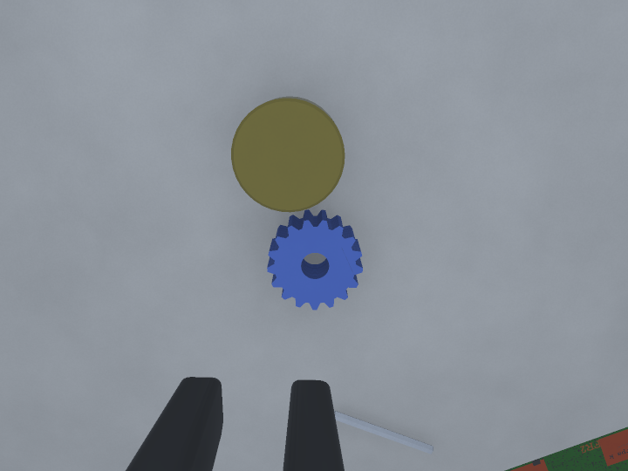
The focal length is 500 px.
Straight-line distance, the cylinder at (288, 154) to the gear at (315, 276): 6 cm.
Seen from the camera, of the spot at pixel (368, 177) and the cylinder at (288, 154) the further one is the spot at pixel (368, 177).
distance from the spot at pixel (63, 131) to the spot at pixel (408, 258) is roughly 17 cm
Relative to the camera, the spot at pixel (408, 258) sits at a depth of 25 cm.
From the lens, the gear at (315, 276) is about 24 cm away.
The z-distance from the camera to the spot at pixel (63, 131) is 23 cm.
Checking the spot at pixel (270, 268) against the spot at pixel (524, 456), the one with less depth is the spot at pixel (270, 268).
